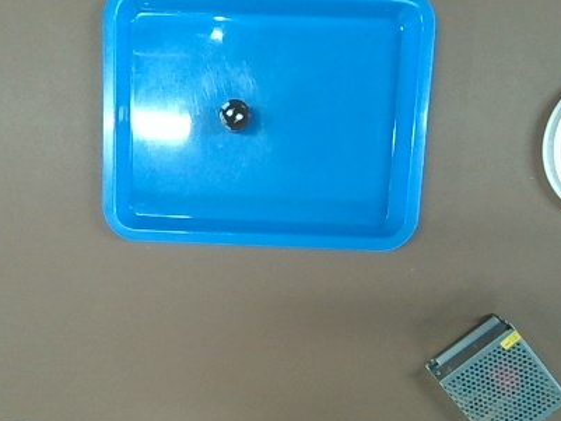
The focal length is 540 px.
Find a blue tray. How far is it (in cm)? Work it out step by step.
Pixel: (329, 63)
Opposite edges: (104, 108), (425, 119)
Span in the image = sqrt((425 - 104)**2 + (119 - 108)**2) = 321 px
Actual span ~ 33.2 cm
Depth = focal length * actual span / span in the image = 540 * 33.2 / 321 = 55.9 cm
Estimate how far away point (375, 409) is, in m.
0.63
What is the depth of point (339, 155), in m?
0.59
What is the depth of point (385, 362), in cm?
62.5
